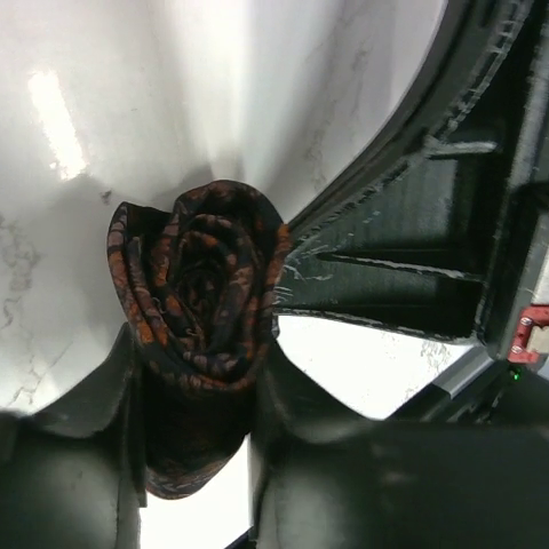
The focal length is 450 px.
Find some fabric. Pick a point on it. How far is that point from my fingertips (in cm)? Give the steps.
Where the fingertips would meet: at (203, 332), depth: about 14.9 cm
Fabric: at (195, 269), depth: about 13.4 cm
Ahead = object depth - fingertip depth = 13.4 - 14.9 = -1.5 cm
Right of the fingertips: about -0.2 cm
Down from the fingertips: about -2.1 cm
Distance = sqrt(ahead^2 + right^2 + down^2) = sqrt((-1.5)^2 + (-0.2)^2 + (-2.1)^2) = 2.6 cm
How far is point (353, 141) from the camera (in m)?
0.19
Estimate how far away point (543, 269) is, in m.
0.12
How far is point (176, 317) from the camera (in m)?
0.11
